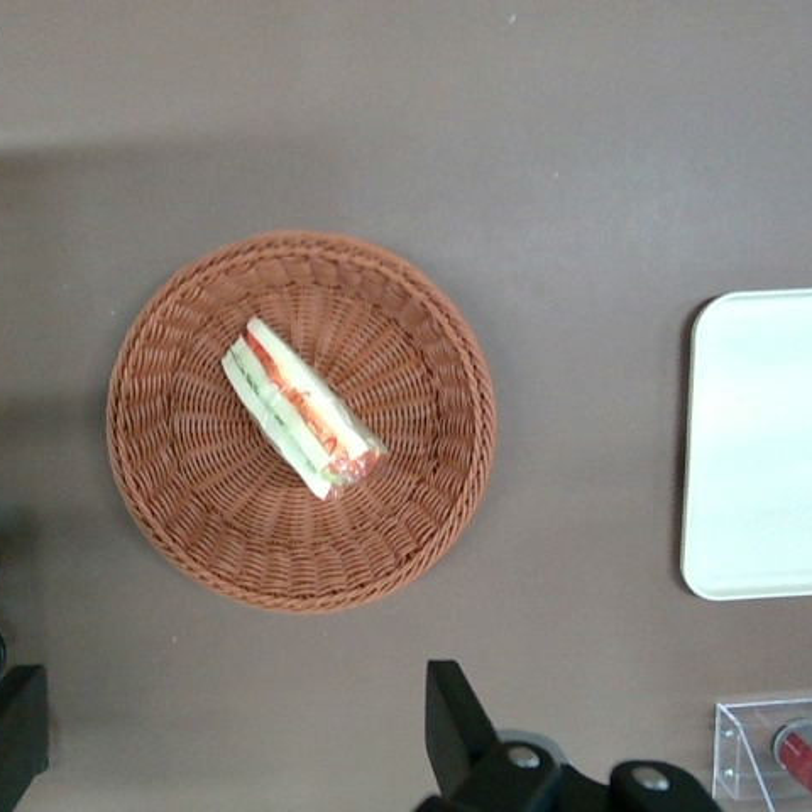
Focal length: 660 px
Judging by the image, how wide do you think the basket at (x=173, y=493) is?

29.5 centimetres

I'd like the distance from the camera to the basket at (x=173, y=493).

53.8 centimetres

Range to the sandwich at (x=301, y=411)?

45.2 centimetres

